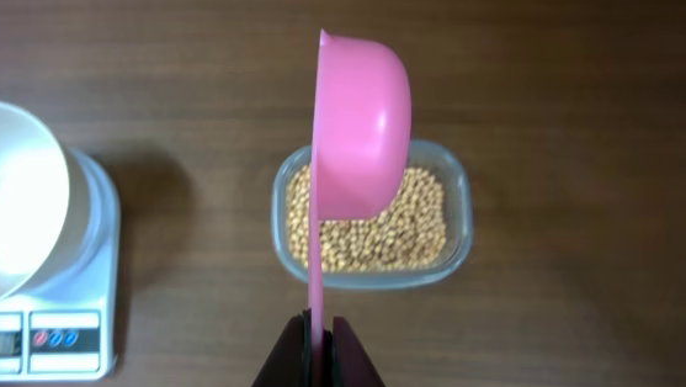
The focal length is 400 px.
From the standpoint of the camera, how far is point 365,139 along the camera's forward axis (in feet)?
0.368

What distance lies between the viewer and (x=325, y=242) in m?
0.325

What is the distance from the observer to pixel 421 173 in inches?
14.44

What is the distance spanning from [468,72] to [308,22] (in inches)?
7.19

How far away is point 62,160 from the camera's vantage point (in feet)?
0.969

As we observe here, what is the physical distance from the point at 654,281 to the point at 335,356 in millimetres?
440

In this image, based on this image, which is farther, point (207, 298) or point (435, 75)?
point (435, 75)

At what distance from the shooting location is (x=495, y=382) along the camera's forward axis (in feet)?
1.214

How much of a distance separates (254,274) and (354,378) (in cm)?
33.4

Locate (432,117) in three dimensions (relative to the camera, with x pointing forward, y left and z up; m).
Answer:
(0.421, -0.093, 0.079)

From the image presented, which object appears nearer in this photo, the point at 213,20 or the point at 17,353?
the point at 17,353

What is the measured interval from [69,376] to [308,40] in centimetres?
40.5

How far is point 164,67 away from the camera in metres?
0.424

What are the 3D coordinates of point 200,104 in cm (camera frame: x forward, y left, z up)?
(41.7, 15.3, 9.5)

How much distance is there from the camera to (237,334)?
14.60 inches

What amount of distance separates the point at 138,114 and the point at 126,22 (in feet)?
0.375

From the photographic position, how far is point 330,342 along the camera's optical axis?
7.9 cm

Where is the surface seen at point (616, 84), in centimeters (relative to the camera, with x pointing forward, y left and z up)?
(43.4, -28.8, 11.5)

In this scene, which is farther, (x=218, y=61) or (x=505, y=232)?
(x=218, y=61)

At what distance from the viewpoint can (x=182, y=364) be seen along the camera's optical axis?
1.195 ft

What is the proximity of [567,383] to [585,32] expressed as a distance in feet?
1.183
